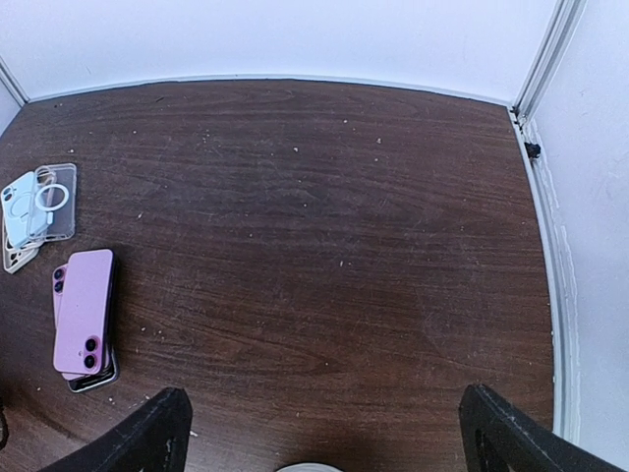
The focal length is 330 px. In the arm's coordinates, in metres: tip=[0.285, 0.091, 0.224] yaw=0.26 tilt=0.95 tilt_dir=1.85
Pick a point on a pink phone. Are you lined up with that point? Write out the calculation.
Pink phone: at (82, 320)
Going straight down, the gripper lands at: (333, 413)
Gap right in the image ≈ -0.268 m
Gap up in the image ≈ 0.072 m
Image right, in the arm's axes = (cos(yaw), sin(yaw)) = (cos(0.26), sin(0.26)) = (0.966, 0.257)
Image up, in the arm's axes = (-sin(yaw), cos(yaw)) = (-0.257, 0.966)
Move = gap right * image right + gap up * image up = -0.268 * (0.966, 0.257) + 0.072 * (-0.257, 0.966) = (-0.277, 0.001) m
Goal = tip + move = (0.285, 0.091) + (-0.277, 0.001) = (0.008, 0.092) m
Length of the move = sqrt((-0.277)^2 + 0.001^2) = 0.277 m
Lined up (within 0.02 m)? 0.277 >= 0.02, so no
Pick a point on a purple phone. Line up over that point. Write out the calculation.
Purple phone: at (60, 272)
Going straight down, the gripper lands at: (333, 413)
Gap right in the image ≈ -0.329 m
Gap up in the image ≈ 0.129 m
Image right, in the arm's axes = (cos(yaw), sin(yaw)) = (cos(0.26), sin(0.26)) = (0.966, 0.257)
Image up, in the arm's axes = (-sin(yaw), cos(yaw)) = (-0.257, 0.966)
Move = gap right * image right + gap up * image up = -0.329 * (0.966, 0.257) + 0.129 * (-0.257, 0.966) = (-0.351, 0.040) m
Goal = tip + move = (0.285, 0.091) + (-0.351, 0.040) = (-0.066, 0.131) m
Length of the move = sqrt((-0.351)^2 + 0.040^2) = 0.353 m
Lined up before moving (within 0.02 m)? 0.353 >= 0.02, so no
